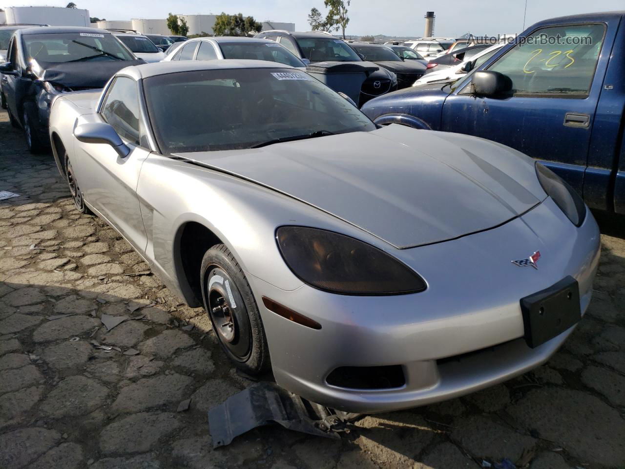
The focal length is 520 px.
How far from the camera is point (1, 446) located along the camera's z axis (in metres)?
1.99

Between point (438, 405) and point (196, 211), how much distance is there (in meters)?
1.32

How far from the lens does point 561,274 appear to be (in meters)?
1.93

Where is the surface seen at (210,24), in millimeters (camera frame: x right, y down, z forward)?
(-13612, -27972, 68688)

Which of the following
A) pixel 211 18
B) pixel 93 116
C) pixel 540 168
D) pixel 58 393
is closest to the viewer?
pixel 58 393

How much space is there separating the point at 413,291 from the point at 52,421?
158 centimetres

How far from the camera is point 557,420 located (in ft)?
6.77

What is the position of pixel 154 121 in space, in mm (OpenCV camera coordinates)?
(-871, -620, 2846)

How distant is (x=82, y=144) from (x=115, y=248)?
793 millimetres

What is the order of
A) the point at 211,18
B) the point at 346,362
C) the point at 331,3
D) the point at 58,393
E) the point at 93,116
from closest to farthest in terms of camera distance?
1. the point at 346,362
2. the point at 58,393
3. the point at 93,116
4. the point at 331,3
5. the point at 211,18

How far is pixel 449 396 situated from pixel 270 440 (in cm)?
72

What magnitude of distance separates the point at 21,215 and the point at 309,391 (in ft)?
12.6

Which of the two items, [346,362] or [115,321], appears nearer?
[346,362]

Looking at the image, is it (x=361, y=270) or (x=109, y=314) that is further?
(x=109, y=314)

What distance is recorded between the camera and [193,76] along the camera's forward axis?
3139mm

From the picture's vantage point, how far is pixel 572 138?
3492 mm

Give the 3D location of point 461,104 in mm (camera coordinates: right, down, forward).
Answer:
(1183, -1035, 4105)

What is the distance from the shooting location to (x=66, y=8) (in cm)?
2992

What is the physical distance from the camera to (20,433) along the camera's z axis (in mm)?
2068

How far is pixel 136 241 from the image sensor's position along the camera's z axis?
3.01 m

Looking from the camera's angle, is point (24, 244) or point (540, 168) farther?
point (24, 244)

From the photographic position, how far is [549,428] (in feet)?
6.63

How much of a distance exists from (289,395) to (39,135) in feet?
19.3
